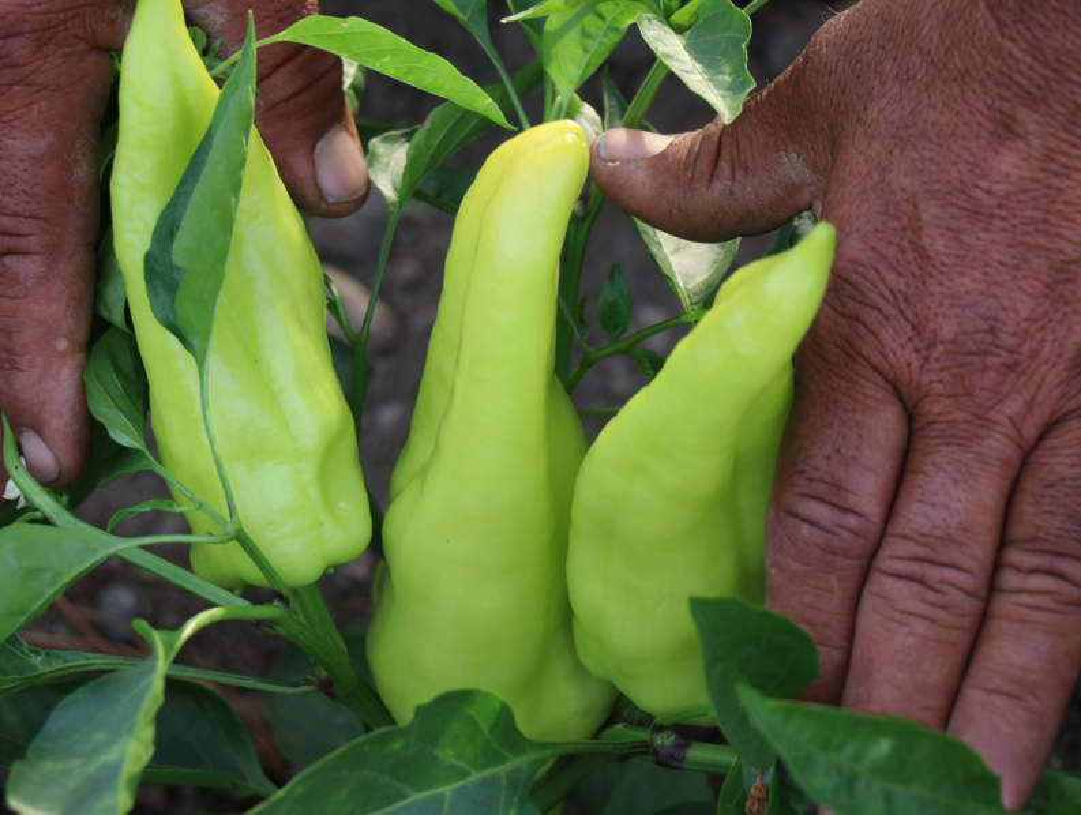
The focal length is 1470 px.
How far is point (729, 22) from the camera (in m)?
0.27
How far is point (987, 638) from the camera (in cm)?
27.9
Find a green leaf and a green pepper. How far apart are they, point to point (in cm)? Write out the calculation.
Green leaf: at (203, 217), depth ≈ 24.7 cm
Green pepper: at (494, 465), depth ≈ 27.0 cm
Offset across the image ≈ 6.4 cm
Depth offset = 27.0 − 24.7 = 2.3 cm
Distance = √(offset across the image² + depth offset²) = √(6.4² + 2.3²) = 6.8 cm
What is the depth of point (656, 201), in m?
0.33
